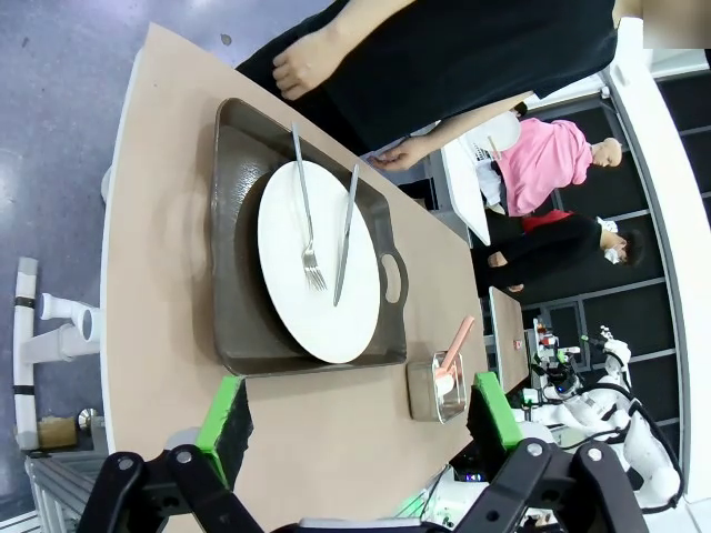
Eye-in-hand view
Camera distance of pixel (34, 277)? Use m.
It's 0.748m away.
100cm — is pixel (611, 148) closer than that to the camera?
nope
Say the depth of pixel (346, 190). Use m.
Close to 0.571m.
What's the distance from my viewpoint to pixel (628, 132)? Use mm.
The camera is 2955mm from pixel (628, 132).
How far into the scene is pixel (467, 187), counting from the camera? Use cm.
That's 158.8cm.
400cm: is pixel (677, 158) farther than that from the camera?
nope
